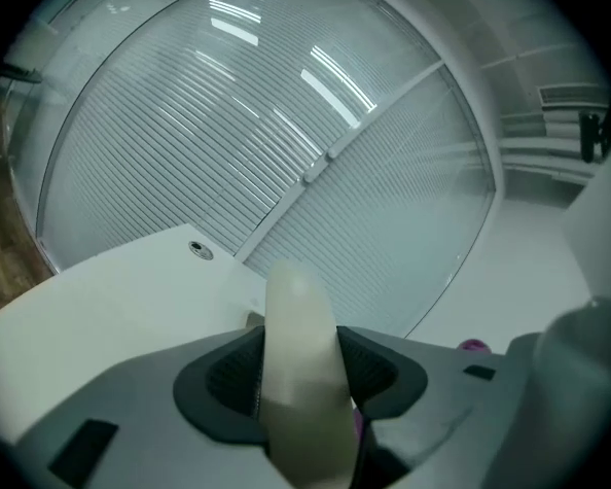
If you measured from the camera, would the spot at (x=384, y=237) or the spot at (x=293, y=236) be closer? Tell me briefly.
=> Going with the spot at (x=293, y=236).
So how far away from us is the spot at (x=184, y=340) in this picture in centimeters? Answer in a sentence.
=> Its depth is about 14.2 cm.
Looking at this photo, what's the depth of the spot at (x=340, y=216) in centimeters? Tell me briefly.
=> 52.5 cm, roughly.
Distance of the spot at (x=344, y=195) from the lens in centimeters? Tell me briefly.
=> About 50.9 cm.
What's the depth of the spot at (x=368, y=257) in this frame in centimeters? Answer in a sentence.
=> It's about 59.2 cm away.
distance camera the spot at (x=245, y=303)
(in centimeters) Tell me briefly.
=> About 31.1 cm.
